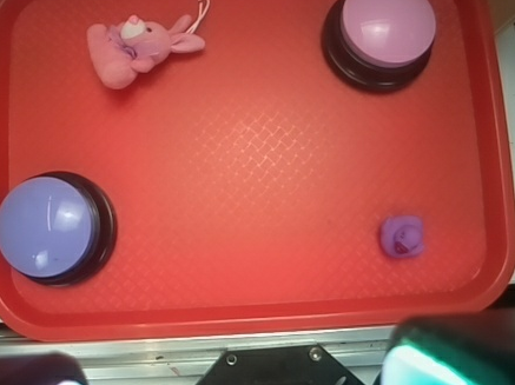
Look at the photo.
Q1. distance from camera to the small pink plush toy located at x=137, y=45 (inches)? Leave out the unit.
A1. 10.8

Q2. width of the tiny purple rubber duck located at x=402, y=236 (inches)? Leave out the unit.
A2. 1.2

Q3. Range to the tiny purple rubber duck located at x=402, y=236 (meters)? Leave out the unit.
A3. 0.280

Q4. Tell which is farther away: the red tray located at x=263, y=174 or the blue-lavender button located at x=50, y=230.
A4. red tray

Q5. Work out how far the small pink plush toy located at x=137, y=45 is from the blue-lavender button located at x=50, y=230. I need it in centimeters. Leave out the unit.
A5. 14.5

